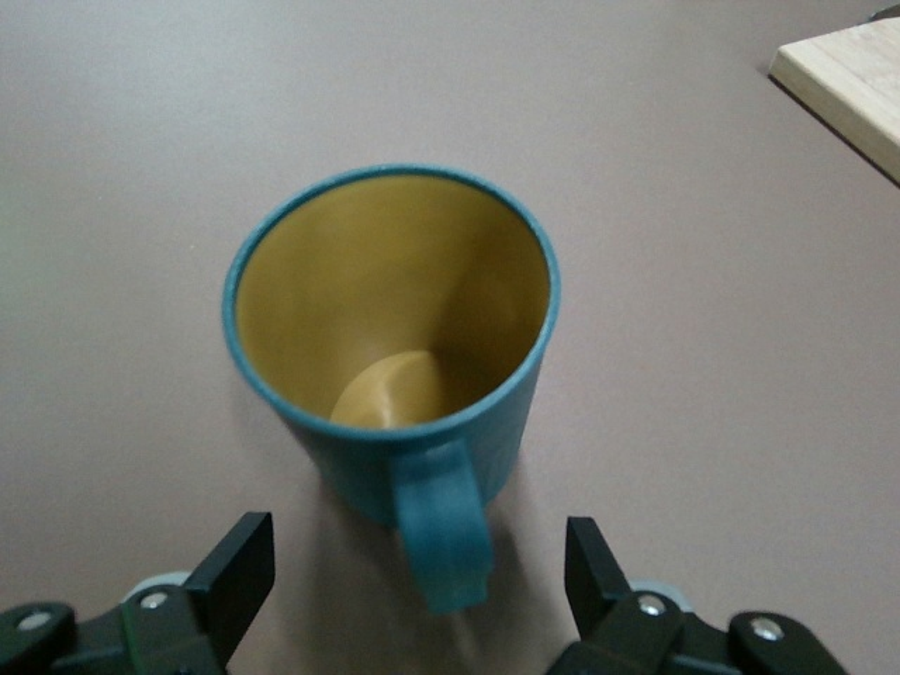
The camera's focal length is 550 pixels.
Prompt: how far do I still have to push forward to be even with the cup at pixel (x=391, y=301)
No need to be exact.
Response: ~4cm

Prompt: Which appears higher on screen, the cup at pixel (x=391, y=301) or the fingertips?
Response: the cup at pixel (x=391, y=301)

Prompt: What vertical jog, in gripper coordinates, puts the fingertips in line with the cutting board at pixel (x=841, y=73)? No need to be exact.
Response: 20cm up

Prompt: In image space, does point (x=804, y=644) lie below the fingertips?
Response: yes

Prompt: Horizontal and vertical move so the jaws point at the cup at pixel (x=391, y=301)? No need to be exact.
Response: 1cm to the left / 7cm up

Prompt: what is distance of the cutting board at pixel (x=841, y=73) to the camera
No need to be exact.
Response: ~31cm

